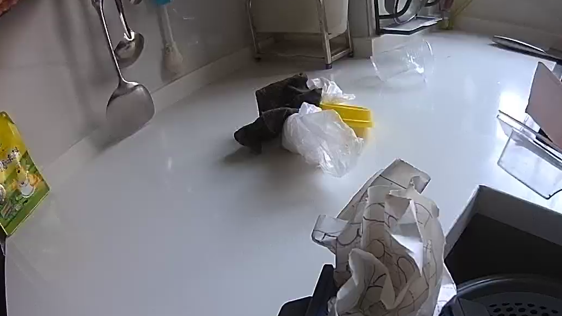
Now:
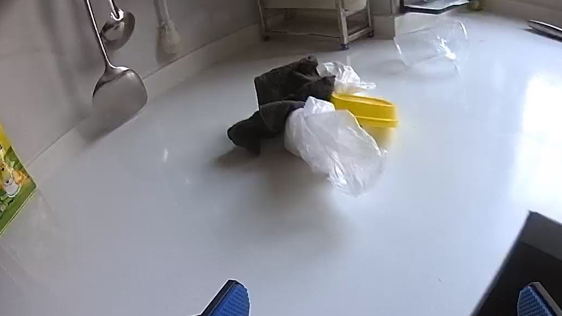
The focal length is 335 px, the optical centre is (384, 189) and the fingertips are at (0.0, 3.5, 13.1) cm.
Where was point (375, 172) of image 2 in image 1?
[355, 155]
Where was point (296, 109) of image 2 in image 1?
[291, 114]
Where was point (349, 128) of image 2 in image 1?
[335, 122]
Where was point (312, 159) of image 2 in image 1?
[306, 150]
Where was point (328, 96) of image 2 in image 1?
[317, 103]
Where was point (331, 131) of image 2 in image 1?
[321, 126]
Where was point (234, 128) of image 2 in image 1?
[240, 131]
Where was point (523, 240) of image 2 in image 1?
[477, 210]
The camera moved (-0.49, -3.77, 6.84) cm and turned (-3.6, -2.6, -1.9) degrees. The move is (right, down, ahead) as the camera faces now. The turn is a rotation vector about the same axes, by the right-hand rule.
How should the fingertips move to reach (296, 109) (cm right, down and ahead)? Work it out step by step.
Match in image 1: (291, 114)
Lens distortion: too large to triangulate
Depth ≈ 26.5 cm
Right of the camera ≈ -7.3 cm
Down from the camera ≈ -6.6 cm
From the fingertips = (right, down, depth) - fingertips = (-7.3, -6.6, 26.5) - (0.0, 3.5, 13.1) = (-7.3, -10.1, 13.4) cm
Between the fingers? no
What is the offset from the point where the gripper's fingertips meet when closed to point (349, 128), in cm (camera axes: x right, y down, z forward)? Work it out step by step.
Match in image 1: (335, 122)
Lens distortion: small
Without the rotation = (335, 122) rotated by (3.6, 2.6, 1.9) degrees = (352, 99)
Parallax in y = 99 - 128 = -29 px
Pixels from centre = 99 - 189 = -90 px
Depth = (focal length × move down - pixels from centre × move ahead) / parallax = (335 × (-3.77) - (-90) × 6.84) / (-29) = (-1262.95 - (-615.6)) / (-29) = -647.35 / (-29) = 22.3 cm
Right of the camera ≈ -2.3 cm
Down from the camera ≈ -4.2 cm
From the fingertips = (right, down, depth) - fingertips = (-2.3, -4.2, 22.3) - (0.0, 3.5, 13.1) = (-2.3, -7.7, 9.2) cm
Between the fingers? no
